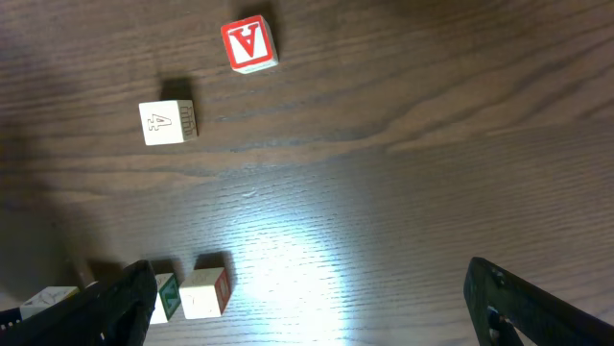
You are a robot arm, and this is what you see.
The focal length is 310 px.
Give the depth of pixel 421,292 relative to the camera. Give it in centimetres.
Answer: Looks like 27.2 cm.
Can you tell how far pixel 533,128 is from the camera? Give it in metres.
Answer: It's about 0.238 m away.
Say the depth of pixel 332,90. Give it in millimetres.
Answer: Somewhere near 240 mm.
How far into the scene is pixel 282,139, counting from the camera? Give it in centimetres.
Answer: The camera is 25.1 cm from pixel 282,139.
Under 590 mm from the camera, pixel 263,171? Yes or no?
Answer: yes
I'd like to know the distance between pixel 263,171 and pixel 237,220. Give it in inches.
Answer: About 1.9 in apart.
